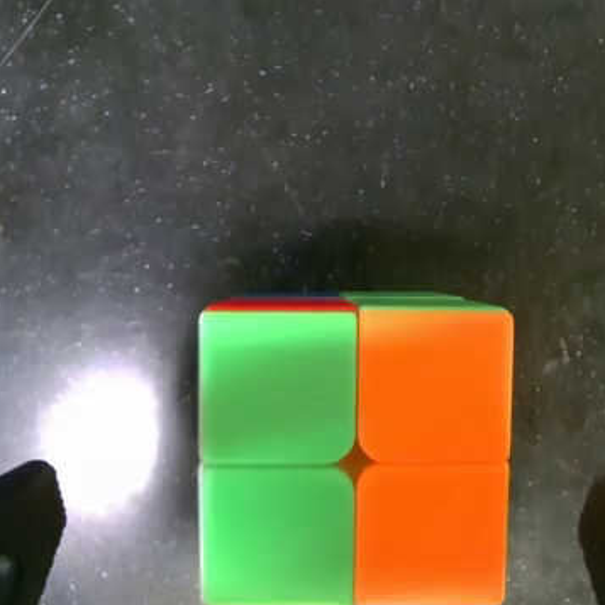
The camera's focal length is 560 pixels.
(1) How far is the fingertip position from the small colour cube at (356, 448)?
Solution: 1.3 centimetres.
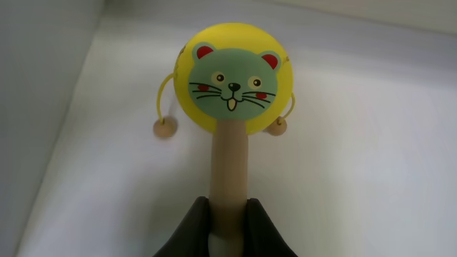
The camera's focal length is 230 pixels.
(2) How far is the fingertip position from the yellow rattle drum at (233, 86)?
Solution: 5.0 centimetres.
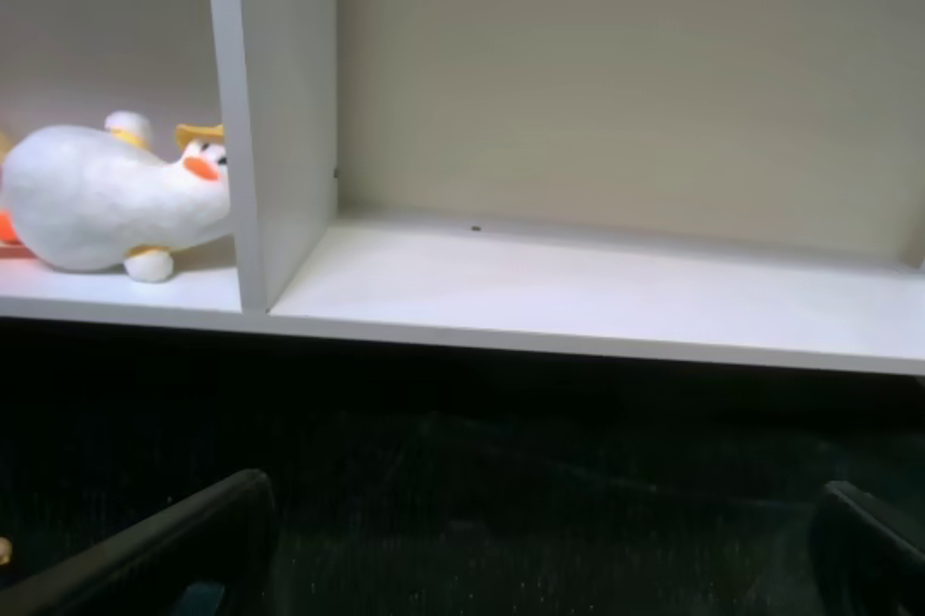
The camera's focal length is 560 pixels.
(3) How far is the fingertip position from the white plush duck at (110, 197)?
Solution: 31.0 centimetres.
